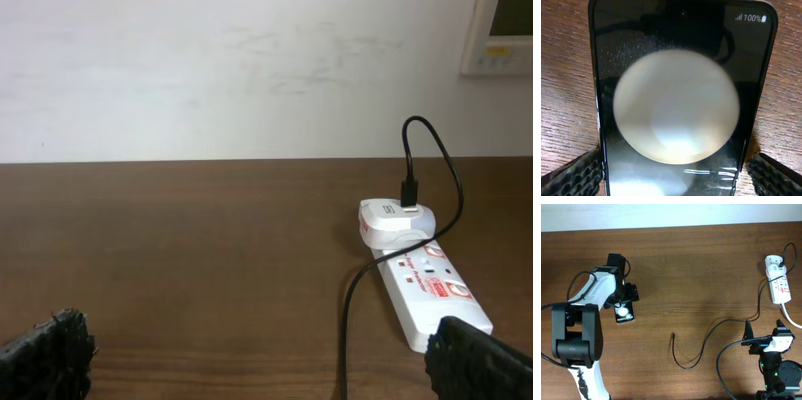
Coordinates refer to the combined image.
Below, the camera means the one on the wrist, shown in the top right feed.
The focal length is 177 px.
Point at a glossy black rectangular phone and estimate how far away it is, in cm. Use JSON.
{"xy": [664, 35], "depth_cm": 7.3}
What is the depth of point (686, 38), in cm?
7.3
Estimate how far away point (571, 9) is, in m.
0.073
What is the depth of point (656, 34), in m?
0.073
